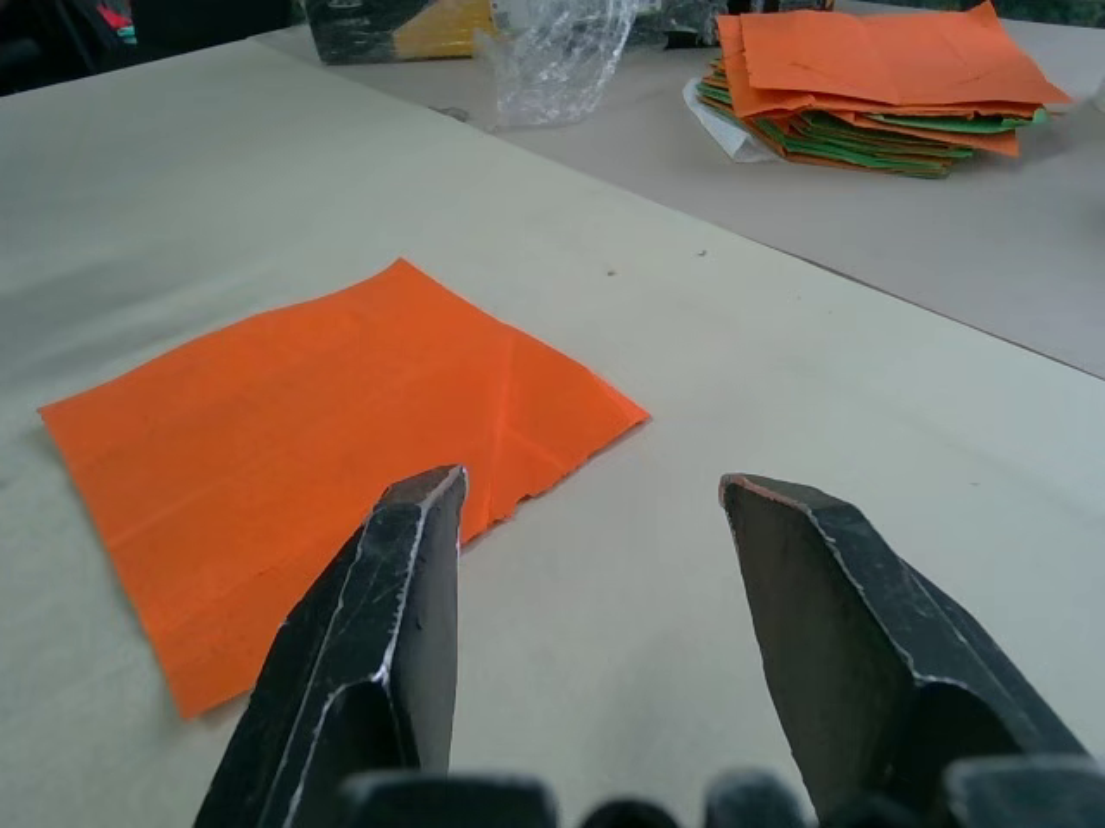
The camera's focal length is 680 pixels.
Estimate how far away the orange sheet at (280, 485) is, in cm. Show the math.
Physical size ≈ 15.0 cm
Endpoints: (114, 563), (562, 354)
Apparent size = √((562 − 114)² + (563 − 354)²) = 494 px
Distance = focal length × physical size / apparent size = 680 × 15.0 / 494 = 20.6 cm
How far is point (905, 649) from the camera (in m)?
0.060
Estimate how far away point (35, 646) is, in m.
0.171
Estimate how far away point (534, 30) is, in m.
0.429
